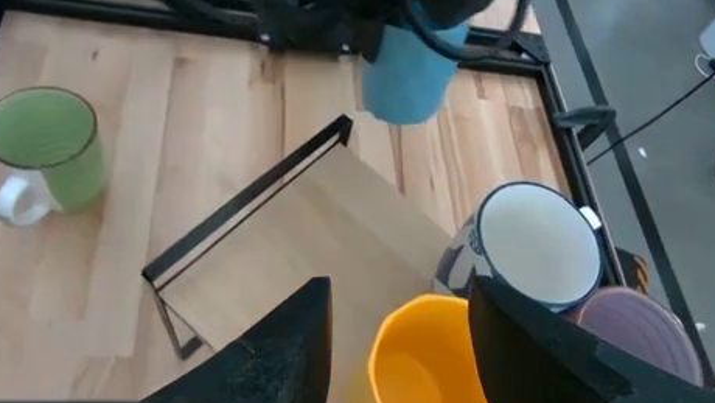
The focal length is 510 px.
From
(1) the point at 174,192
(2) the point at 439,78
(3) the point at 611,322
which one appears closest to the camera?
(3) the point at 611,322

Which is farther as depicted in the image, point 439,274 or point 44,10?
point 44,10

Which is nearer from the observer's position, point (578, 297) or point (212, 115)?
point (578, 297)

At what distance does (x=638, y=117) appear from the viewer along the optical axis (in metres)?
2.19

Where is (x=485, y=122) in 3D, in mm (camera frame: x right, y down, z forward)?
(181, -112, 712)

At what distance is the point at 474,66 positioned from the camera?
0.76m

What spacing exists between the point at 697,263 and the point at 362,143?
1.76 metres

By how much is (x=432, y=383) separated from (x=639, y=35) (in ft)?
9.03

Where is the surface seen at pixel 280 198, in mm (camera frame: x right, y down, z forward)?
(-62, -2, 405)

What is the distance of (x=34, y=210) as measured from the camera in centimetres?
45.4

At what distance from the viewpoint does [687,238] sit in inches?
74.62

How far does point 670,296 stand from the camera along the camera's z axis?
1739mm

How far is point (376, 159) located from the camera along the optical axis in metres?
0.63

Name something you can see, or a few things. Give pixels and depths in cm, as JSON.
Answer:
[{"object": "orange mug", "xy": [432, 377], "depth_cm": 35.0}, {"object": "blue mug", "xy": [408, 73], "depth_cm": 38.9}]

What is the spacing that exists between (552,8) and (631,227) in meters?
1.21

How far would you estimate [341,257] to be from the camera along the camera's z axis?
39.5cm

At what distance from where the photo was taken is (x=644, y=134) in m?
2.15

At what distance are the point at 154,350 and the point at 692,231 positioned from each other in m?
2.08
